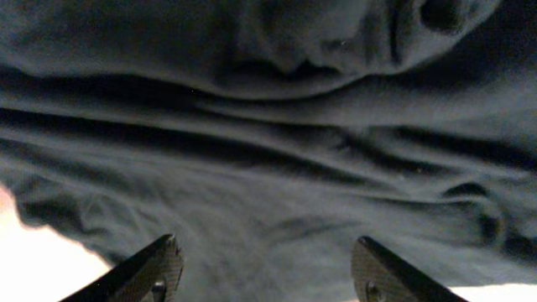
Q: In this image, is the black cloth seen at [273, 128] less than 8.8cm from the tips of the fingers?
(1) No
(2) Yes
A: (2) Yes
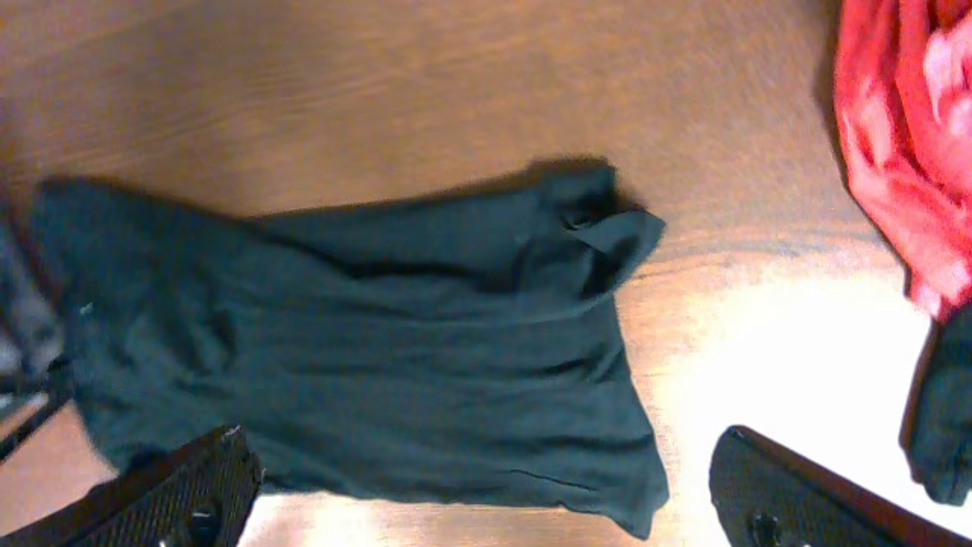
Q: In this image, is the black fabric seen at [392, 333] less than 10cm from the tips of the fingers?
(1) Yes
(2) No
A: (2) No
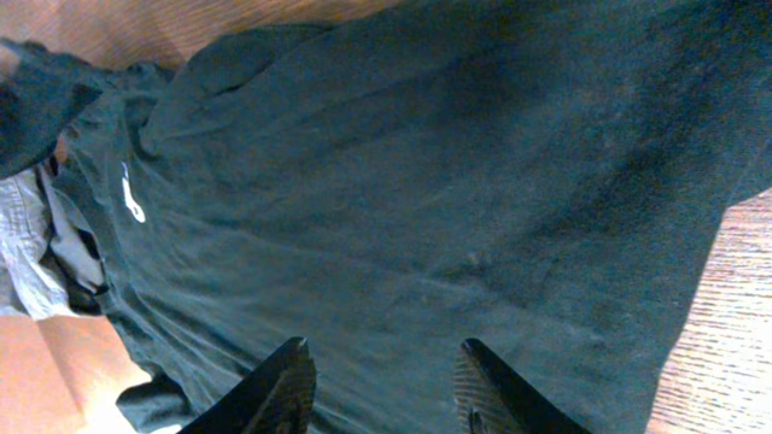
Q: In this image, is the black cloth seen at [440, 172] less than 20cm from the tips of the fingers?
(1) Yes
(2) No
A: (1) Yes
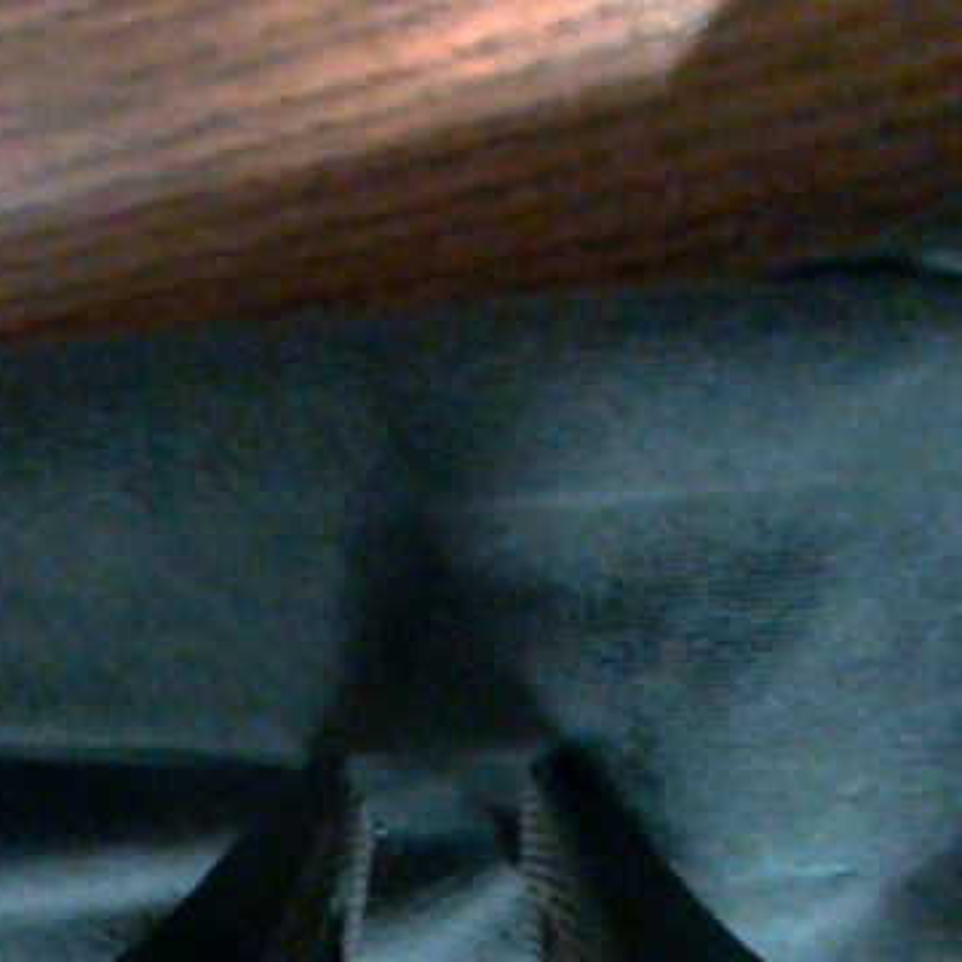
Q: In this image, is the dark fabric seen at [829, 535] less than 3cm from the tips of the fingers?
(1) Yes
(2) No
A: (2) No
